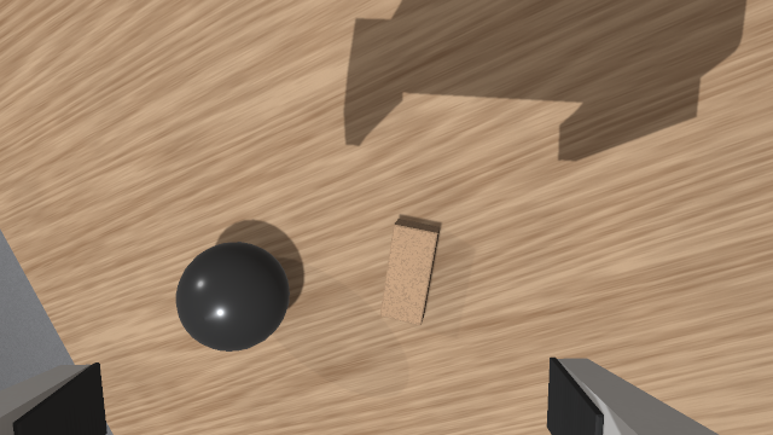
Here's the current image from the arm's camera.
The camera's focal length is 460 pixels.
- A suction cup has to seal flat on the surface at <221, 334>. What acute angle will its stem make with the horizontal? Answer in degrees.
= 67
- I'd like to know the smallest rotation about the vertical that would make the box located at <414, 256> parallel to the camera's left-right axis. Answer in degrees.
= 82
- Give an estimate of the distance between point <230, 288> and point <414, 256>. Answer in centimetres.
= 10.6
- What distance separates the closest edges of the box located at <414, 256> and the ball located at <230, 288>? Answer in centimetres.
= 5.8
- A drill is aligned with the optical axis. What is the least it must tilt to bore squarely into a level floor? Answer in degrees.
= 19
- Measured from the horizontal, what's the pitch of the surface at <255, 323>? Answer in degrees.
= 51
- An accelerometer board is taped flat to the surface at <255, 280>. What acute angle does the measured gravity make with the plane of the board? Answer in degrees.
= 26
